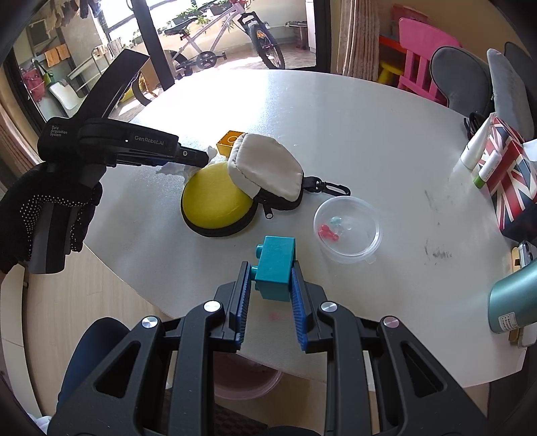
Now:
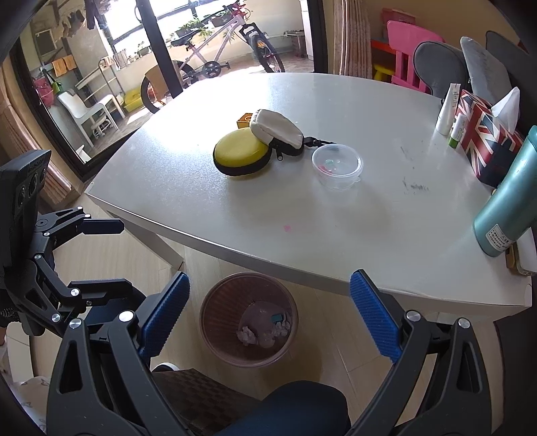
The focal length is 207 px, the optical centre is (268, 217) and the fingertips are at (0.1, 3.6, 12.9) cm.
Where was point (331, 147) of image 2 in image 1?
[341, 202]
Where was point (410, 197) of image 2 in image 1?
[431, 271]
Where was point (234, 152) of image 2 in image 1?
[206, 206]
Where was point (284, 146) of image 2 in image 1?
[275, 200]
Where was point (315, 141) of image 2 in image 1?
[319, 183]
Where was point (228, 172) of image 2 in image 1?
[200, 232]
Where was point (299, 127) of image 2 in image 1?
[298, 160]
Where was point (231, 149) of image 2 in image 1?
[202, 201]
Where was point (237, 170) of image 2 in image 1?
[211, 231]
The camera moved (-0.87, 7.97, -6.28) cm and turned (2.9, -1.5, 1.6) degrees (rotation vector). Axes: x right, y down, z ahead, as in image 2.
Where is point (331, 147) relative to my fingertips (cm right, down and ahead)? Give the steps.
Same point in image 1: (341, 202)
Lens distortion: too large to triangulate
Depth by eye ~ 24.1 cm
Right of the camera ~ 7.9 cm
Down from the camera ~ -8.8 cm
From the fingertips = (right, down, depth) - fingertips = (7.9, -8.8, 24.1) - (0.1, 3.6, 12.9) = (7.8, -12.4, 11.2) cm
Would closing now pinch that exact spot? no
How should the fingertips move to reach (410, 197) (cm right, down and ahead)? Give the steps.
Same point in image 1: (431, 271)
Lens distortion: too large to triangulate
Depth by eye ~ 20.6 cm
Right of the camera ~ 17.1 cm
Down from the camera ~ -2.4 cm
From the fingertips = (right, down, depth) - fingertips = (17.1, -2.4, 20.6) - (0.1, 3.6, 12.9) = (17.0, -6.0, 7.7) cm
Would closing now pinch that exact spot? no
